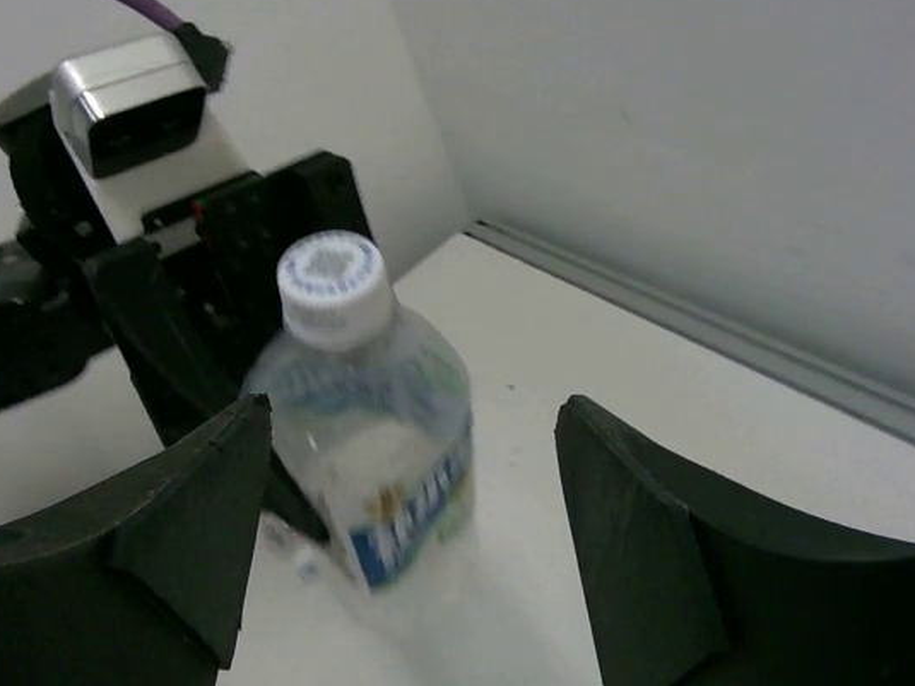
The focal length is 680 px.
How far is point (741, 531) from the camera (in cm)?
7.4
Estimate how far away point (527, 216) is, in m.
0.984
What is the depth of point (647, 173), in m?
0.734
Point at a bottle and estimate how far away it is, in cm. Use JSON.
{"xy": [366, 387], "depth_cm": 19.2}
